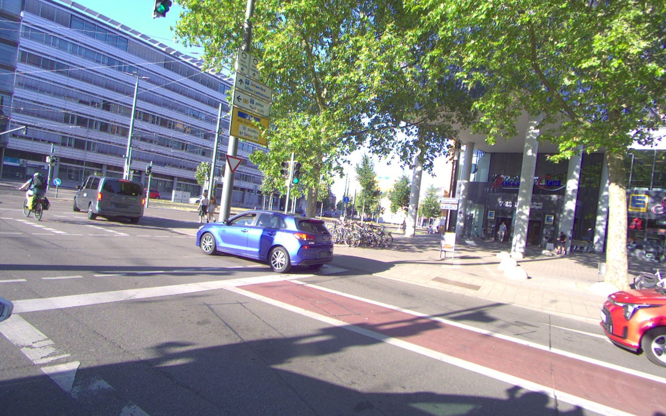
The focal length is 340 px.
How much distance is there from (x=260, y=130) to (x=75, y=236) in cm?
826

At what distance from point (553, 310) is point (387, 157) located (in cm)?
1147

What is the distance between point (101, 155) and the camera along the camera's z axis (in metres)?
53.6

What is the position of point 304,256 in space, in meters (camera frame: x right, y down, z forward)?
(-0.71, 0.90, 8.19)

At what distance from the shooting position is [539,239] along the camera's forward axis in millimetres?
36849

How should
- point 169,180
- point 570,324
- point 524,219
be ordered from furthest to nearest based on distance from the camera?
point 169,180
point 524,219
point 570,324

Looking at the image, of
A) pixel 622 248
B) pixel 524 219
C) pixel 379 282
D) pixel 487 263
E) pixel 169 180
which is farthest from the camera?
pixel 169 180

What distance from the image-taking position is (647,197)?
30.8 meters

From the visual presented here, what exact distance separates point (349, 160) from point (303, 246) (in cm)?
833

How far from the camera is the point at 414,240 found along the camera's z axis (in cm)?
2753

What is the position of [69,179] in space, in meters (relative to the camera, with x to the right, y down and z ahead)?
(-42.96, -5.87, 55.42)

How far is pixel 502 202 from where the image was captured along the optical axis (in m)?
34.1

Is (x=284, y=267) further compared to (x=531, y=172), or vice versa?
(x=531, y=172)

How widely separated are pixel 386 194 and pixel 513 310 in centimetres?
3963

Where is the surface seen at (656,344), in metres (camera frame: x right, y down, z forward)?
(4.72, 1.79, 5.01)

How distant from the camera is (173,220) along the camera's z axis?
20437 mm

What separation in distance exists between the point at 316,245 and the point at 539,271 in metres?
12.6

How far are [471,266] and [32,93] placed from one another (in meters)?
59.9

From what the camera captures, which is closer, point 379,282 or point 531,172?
point 379,282

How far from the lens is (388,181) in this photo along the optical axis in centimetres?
4922

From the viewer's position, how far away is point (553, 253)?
85.9 feet

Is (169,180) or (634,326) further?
(169,180)

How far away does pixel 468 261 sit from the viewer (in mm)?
16780
